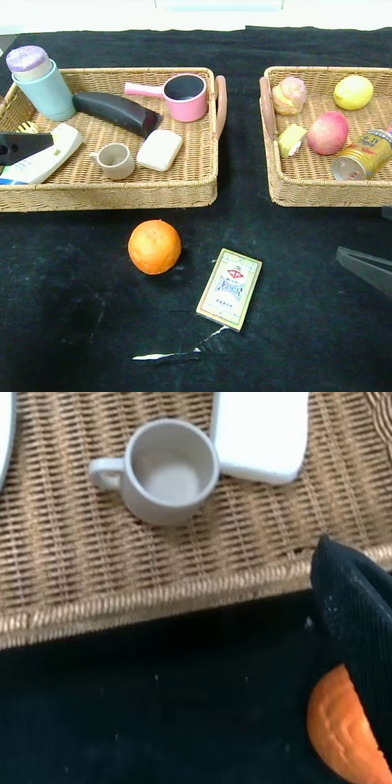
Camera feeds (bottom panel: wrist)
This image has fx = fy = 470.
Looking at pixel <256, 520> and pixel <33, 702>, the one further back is pixel <256, 520>.
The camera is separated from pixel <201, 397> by 0.331 metres.
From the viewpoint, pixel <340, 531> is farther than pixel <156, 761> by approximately 0.061 metres.
